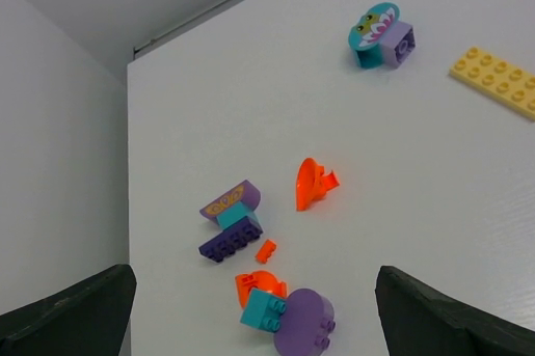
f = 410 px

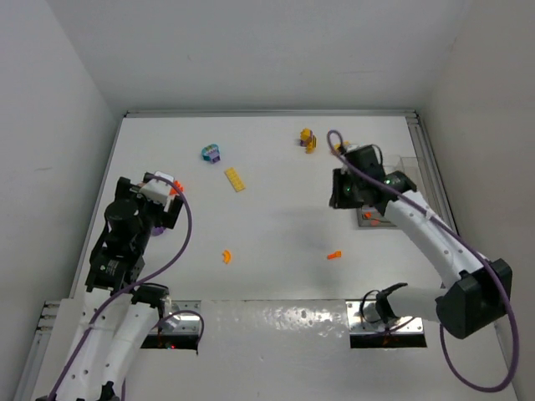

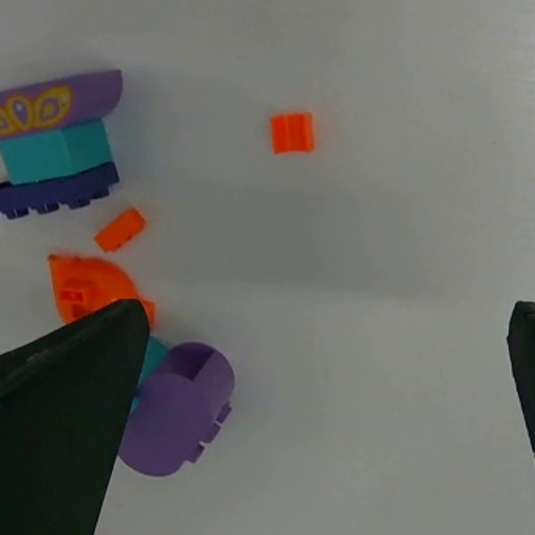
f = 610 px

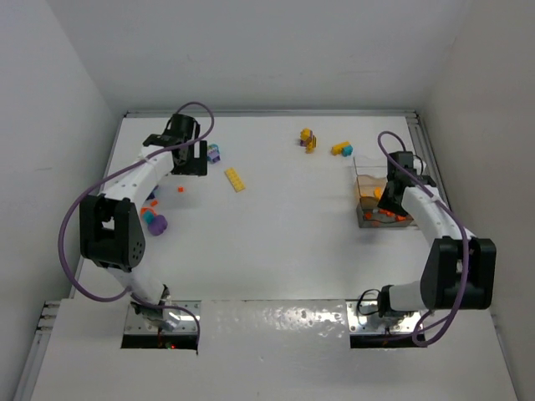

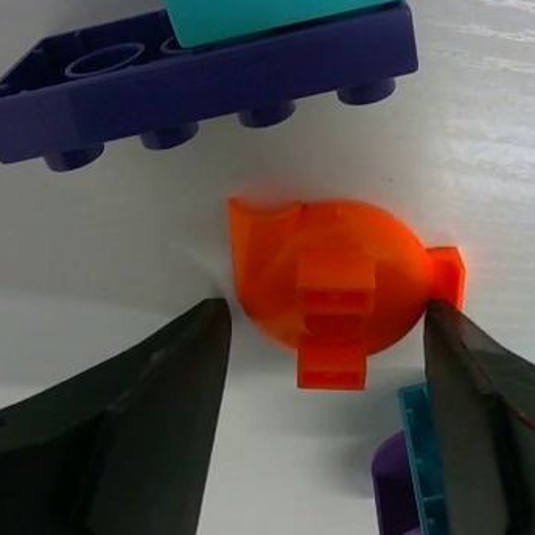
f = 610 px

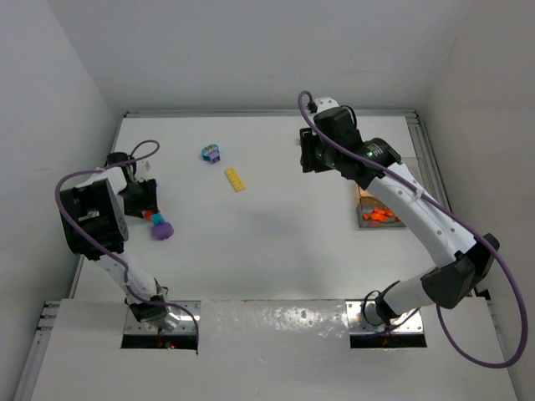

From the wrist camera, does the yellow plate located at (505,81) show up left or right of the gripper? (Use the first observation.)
right
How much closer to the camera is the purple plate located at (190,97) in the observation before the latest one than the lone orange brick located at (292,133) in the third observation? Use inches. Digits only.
6.8
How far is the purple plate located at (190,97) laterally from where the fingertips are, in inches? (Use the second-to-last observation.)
left: 0.6
